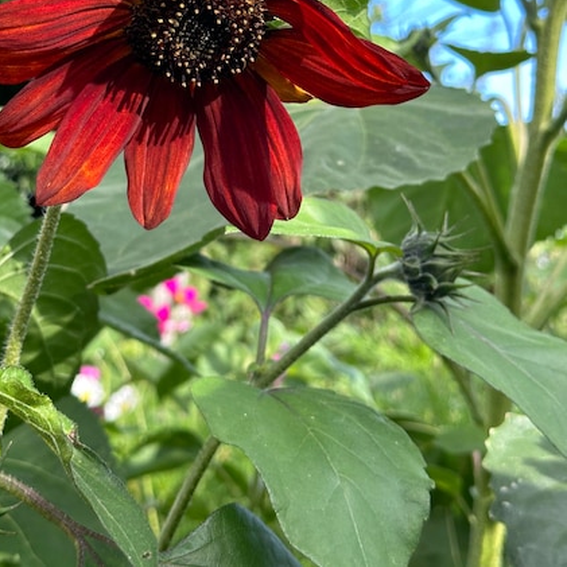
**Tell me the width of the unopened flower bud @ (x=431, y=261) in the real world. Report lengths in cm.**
2.2 cm

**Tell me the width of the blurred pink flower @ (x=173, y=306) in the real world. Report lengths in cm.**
5.8 cm

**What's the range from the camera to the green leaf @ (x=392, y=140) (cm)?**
52.7 cm

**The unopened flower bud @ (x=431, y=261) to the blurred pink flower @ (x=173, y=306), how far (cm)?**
92.1 cm

